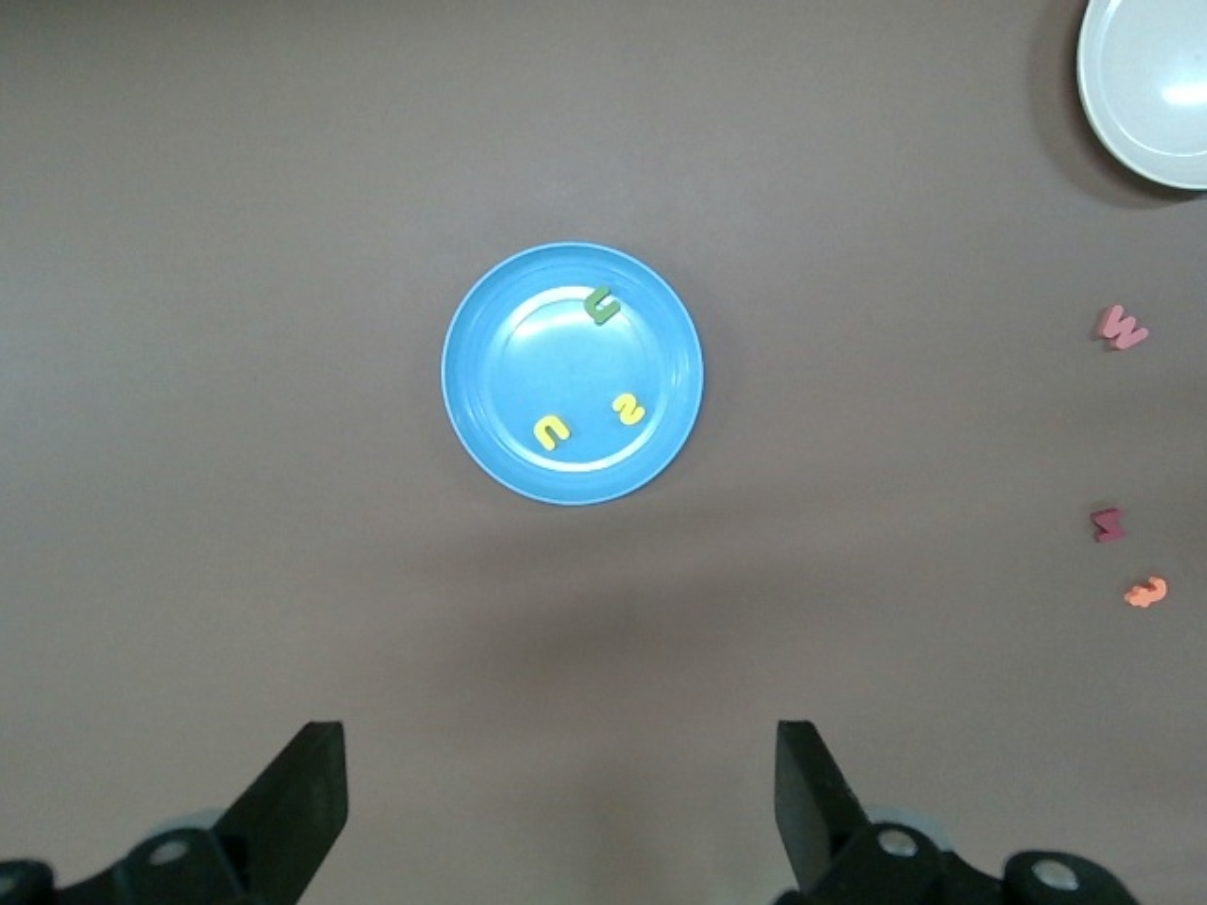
Is the blue plate's width under 30 centimetres? Answer: Yes.
